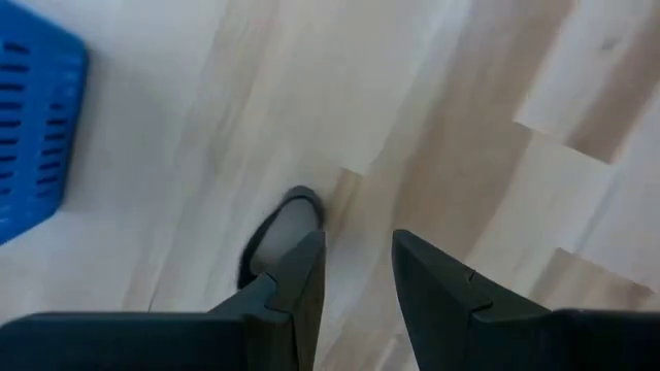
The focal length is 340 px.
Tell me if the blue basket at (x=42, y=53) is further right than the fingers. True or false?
False
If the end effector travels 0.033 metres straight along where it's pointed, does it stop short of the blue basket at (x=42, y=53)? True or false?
True
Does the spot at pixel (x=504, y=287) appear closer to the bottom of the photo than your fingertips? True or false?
True
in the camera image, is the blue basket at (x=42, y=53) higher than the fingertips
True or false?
True
